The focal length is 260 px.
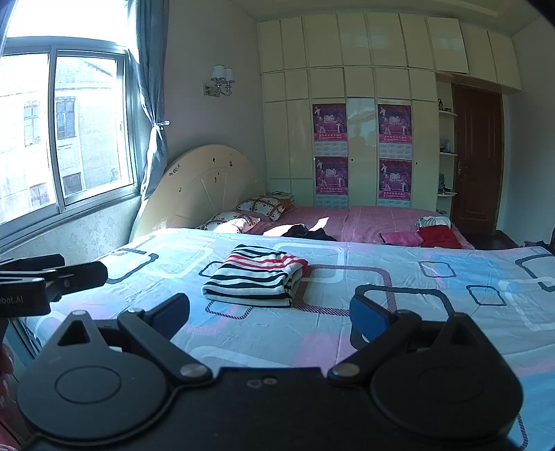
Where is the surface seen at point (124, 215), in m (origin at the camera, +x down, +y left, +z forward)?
(-0.119, 0.890, 1.372)

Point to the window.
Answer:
[62,138]

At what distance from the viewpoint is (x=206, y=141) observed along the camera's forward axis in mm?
2023

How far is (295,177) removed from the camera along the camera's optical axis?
3.104m

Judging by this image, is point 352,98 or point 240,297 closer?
point 240,297

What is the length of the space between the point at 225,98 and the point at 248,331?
2258 mm

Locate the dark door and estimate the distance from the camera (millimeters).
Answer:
[477,159], 2556 millimeters

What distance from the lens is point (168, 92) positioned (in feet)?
4.964

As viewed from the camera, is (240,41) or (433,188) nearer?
(240,41)

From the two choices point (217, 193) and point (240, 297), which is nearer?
point (240, 297)

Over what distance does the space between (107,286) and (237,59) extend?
2510 millimetres

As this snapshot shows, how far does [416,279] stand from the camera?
0.623m

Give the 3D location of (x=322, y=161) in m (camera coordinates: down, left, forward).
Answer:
(-0.873, -0.582, 2.923)

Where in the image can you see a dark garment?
(307, 232)

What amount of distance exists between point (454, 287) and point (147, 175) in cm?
157.1

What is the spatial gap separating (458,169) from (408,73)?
1450 mm

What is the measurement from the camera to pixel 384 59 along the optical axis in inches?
86.70

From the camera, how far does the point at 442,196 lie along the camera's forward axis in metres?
2.744

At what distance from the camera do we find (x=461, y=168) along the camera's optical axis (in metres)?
2.689

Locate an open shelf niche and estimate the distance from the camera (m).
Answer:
(446, 156), 2.666 m

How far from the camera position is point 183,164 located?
169.0 cm
